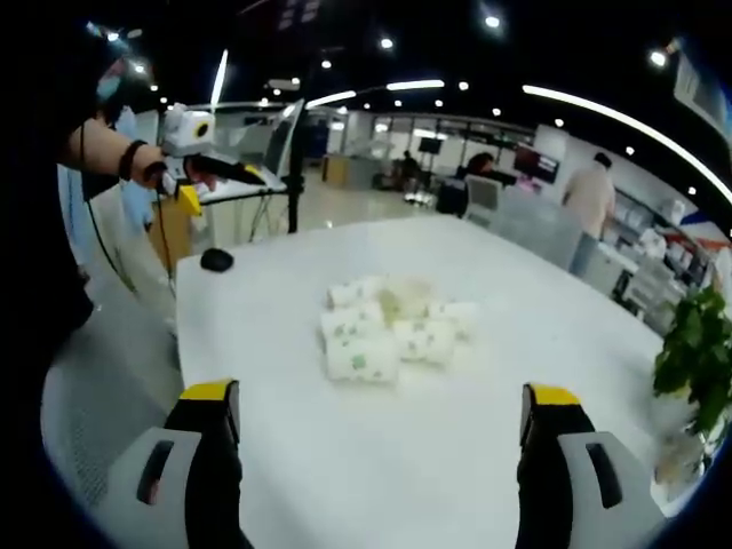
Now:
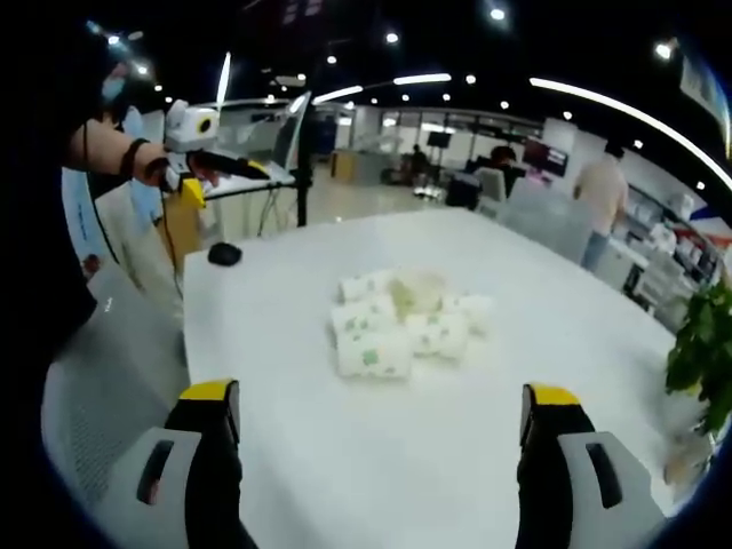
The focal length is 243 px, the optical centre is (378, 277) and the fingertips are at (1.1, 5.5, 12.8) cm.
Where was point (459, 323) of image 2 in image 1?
[445, 329]
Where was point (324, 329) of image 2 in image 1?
[314, 335]
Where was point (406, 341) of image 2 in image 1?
[393, 347]
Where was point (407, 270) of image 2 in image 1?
[396, 277]
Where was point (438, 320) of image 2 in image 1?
[424, 327]
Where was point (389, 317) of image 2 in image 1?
[377, 323]
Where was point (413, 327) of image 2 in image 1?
[400, 333]
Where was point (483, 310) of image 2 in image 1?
[470, 316]
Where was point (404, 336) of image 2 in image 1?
[391, 342]
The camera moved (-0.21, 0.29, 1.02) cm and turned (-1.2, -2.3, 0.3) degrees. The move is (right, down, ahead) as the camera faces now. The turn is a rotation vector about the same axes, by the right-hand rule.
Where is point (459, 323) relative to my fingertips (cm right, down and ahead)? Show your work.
Same point in image 1: (445, 329)
Lens distortion: small
Corrected for the turn = (445, 329) rotated by (1.2, 2.3, -0.3) degrees = (456, 324)
Shift in x = 456 - 459 = -3 px, too small to triangulate
Depth ≈ 30.2 cm
Right of the camera ≈ 10.6 cm
Down from the camera ≈ 6.0 cm
From the fingertips = (right, down, depth) - fingertips = (10.6, 6.0, 30.2) - (1.1, 5.5, 12.8) = (9.5, 0.5, 17.4) cm
Between the fingers? no
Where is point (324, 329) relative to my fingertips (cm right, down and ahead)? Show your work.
Same point in image 1: (314, 335)
Lens distortion: small
Corrected for the turn = (314, 335) rotated by (1.2, 2.3, -0.3) degrees = (325, 329)
Shift in x = 325 - 324 = 1 px, too small to triangulate
Depth ≈ 34.8 cm
Right of the camera ≈ -8.0 cm
Down from the camera ≈ 7.7 cm
From the fingertips = (right, down, depth) - fingertips = (-8.0, 7.7, 34.8) - (1.1, 5.5, 12.8) = (-9.1, 2.2, 22.0) cm
Between the fingers? no
